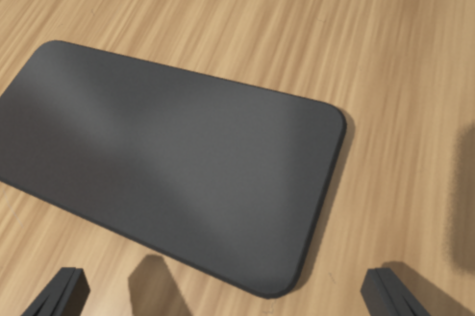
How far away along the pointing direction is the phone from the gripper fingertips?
about 1.6 in
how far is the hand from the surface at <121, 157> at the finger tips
about 2.5 in
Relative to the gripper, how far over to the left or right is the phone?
0.9 in left
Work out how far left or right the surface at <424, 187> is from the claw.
2.7 in right
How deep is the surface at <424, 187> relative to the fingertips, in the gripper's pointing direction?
about 1.1 in
